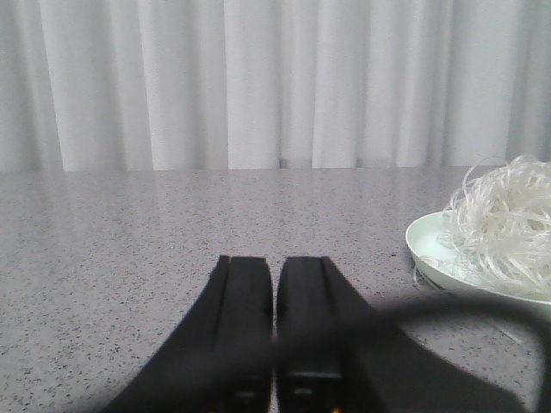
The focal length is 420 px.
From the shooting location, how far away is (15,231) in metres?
0.482

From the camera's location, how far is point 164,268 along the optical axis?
380 millimetres

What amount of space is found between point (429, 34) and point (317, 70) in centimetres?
18.2

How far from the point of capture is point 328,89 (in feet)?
2.283

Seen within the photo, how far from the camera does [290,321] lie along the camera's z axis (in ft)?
0.291

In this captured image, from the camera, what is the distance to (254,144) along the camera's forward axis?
0.734m

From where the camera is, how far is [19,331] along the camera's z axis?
295 millimetres

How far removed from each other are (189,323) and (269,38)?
662mm

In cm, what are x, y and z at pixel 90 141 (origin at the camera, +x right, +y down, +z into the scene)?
(-32.9, -8.2, 75.4)

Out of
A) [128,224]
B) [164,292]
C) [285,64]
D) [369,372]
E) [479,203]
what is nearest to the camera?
[369,372]

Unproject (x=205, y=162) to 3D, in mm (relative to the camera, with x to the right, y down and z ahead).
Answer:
(-130, -47, 776)

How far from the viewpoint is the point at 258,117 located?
721 millimetres

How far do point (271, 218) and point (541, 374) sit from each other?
310 millimetres

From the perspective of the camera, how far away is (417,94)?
69.1cm

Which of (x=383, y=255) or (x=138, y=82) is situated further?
(x=138, y=82)

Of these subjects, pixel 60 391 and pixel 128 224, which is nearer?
pixel 60 391

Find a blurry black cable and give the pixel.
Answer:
(483, 310)

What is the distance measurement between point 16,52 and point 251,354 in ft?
2.704
